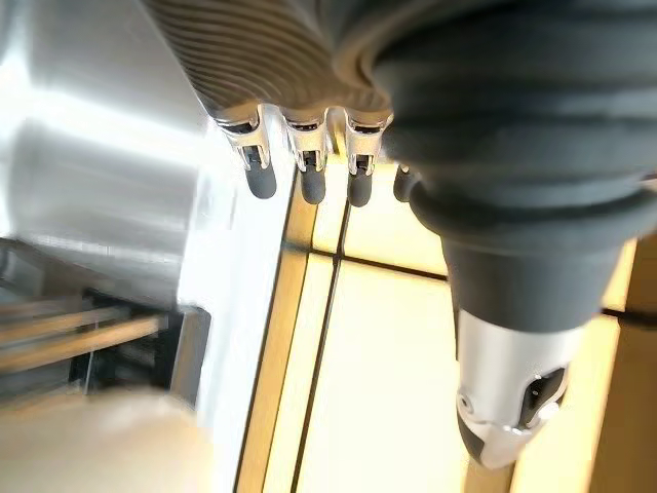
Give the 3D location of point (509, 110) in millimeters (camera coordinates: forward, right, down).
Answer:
(47, 26, -23)

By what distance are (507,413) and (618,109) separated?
0.206ft

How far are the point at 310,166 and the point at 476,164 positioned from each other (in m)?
0.111

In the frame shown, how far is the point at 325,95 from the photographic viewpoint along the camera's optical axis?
9.0 cm

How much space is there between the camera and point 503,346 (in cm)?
6.6

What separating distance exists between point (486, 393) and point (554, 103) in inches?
2.34

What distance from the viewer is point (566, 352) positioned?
65 millimetres

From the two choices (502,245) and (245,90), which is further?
(245,90)

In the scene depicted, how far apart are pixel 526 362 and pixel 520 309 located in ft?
0.043

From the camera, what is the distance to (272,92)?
0.296 feet

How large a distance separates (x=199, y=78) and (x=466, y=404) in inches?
4.29

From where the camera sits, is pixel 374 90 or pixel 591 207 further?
pixel 374 90

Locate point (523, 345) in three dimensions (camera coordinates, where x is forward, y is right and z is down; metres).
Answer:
(0.064, 0.037, 0.016)

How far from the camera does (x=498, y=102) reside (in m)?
0.048

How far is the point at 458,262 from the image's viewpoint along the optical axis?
0.214ft

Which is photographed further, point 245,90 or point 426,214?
point 245,90

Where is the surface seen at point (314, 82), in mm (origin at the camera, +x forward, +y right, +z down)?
(84, -5, -48)

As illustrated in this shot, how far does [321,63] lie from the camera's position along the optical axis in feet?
0.246

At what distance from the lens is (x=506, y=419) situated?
7.4 cm

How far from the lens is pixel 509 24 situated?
4.3 centimetres
